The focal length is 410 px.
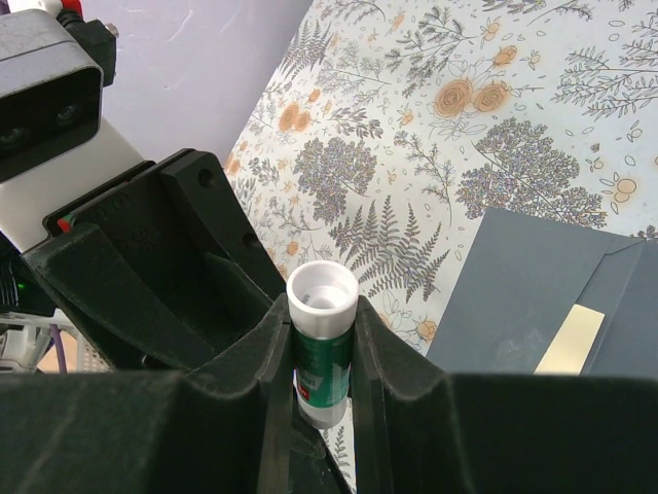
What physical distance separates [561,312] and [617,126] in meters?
0.135

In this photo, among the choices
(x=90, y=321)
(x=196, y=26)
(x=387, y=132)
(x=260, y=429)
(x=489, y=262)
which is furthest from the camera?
(x=196, y=26)

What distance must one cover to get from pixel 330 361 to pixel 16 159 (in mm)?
120

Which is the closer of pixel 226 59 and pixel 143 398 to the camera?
pixel 143 398

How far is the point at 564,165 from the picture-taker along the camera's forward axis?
0.297 metres

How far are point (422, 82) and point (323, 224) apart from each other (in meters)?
0.187

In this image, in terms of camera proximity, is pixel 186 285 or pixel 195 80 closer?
pixel 186 285

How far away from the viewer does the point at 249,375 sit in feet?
0.256

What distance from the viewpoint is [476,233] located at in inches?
13.12

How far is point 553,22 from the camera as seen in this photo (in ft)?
1.089

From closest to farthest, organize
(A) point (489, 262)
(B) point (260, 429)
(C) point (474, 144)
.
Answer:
1. (B) point (260, 429)
2. (A) point (489, 262)
3. (C) point (474, 144)

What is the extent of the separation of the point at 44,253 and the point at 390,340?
0.111 meters

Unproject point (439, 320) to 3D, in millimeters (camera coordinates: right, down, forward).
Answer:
(92, 58, 338)

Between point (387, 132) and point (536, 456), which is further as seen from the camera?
point (387, 132)

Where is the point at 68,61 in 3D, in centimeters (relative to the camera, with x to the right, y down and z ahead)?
(-7.8, -5.7, 11.9)

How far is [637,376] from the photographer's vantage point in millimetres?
234

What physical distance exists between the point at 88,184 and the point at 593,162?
0.310m

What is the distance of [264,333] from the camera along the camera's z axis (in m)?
0.105

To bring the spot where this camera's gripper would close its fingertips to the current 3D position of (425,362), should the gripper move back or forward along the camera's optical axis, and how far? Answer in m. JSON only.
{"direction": "back", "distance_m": 0.062}

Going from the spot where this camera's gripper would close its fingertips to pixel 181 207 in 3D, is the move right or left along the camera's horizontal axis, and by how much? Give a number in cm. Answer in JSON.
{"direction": "left", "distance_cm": 6.0}

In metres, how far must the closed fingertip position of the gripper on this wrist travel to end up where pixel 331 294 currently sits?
0.034

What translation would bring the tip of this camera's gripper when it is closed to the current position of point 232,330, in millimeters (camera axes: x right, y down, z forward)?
(-47, 21, 54)

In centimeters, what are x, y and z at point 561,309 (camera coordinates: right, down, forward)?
(15.8, 3.9, 27.2)

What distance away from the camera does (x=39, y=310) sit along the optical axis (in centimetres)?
24.3

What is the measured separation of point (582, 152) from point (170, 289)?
29.0 cm

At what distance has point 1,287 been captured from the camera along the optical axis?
22.6 centimetres

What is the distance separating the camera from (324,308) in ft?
0.373
